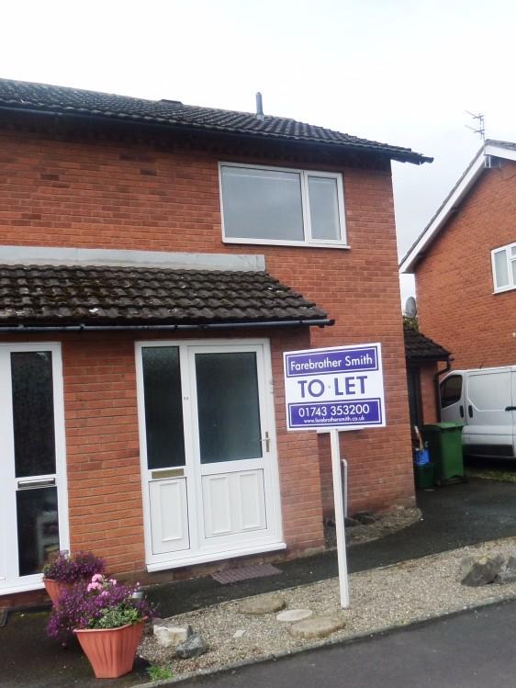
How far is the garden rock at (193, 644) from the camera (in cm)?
406.4
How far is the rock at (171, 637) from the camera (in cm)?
428.3
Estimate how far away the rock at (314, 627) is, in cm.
440.6
